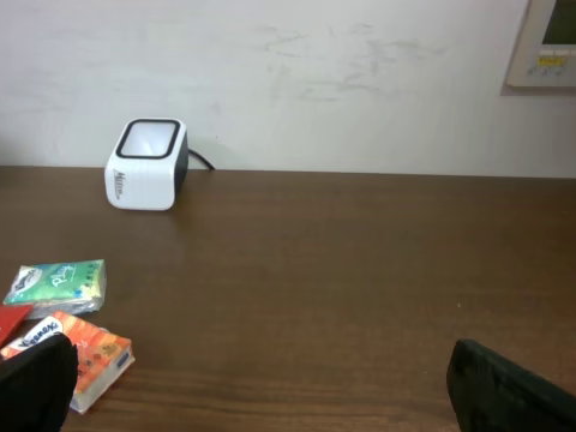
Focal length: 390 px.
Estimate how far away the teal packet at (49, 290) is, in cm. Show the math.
Real size ≈ 7.9 cm
Edge pixels: (9, 293), (105, 286)
Apparent size = √((105 − 9)² + (293 − 286)²) = 96 px
Depth = focal length × real size ÷ apparent size = 390 × 7.9 ÷ 96 = 32.1 cm
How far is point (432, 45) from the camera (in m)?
0.533
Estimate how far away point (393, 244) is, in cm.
44.5
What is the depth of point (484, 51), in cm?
53.4
